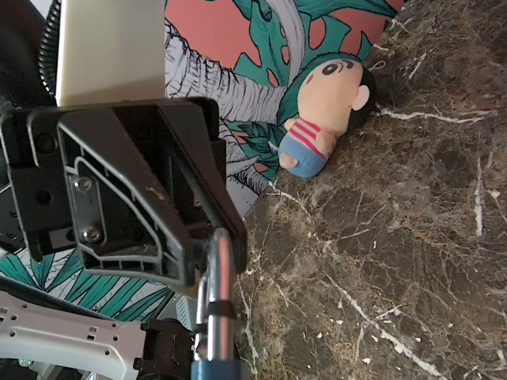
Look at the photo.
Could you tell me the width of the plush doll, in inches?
3.4 inches wide.

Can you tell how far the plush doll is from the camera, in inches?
About 19.5 inches.

